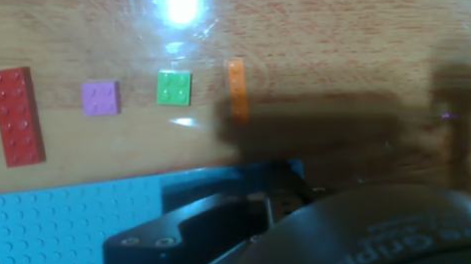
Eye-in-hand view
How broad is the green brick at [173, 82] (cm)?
1.6 cm.
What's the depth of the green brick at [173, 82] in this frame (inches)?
8.9 in.
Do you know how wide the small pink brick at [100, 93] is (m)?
0.017 m.
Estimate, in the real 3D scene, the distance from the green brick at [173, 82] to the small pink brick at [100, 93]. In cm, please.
3.6 cm.
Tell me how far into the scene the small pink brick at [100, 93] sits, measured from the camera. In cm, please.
22.3 cm.
